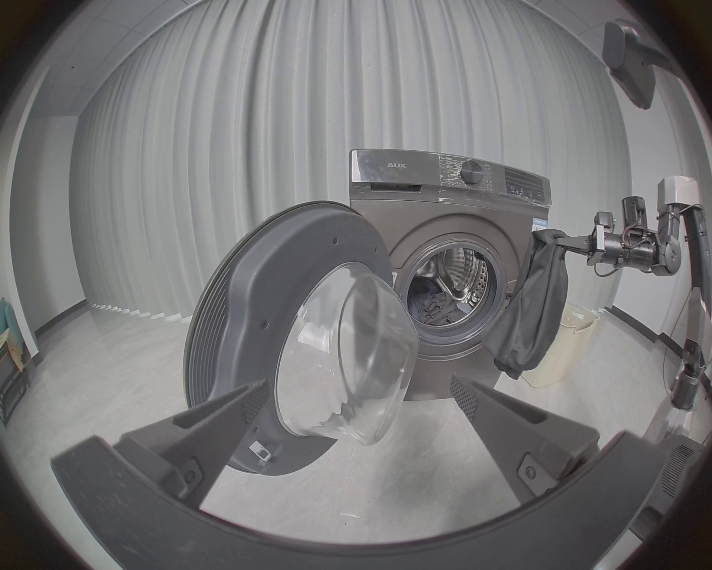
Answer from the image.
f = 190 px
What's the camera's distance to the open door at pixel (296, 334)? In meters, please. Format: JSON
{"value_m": 0.19}
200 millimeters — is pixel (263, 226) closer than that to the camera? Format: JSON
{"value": true}
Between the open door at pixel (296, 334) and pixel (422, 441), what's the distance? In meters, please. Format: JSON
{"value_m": 0.65}
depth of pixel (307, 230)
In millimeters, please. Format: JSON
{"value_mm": 190}
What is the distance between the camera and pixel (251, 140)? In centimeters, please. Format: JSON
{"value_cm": 79}
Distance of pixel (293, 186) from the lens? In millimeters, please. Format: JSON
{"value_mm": 916}
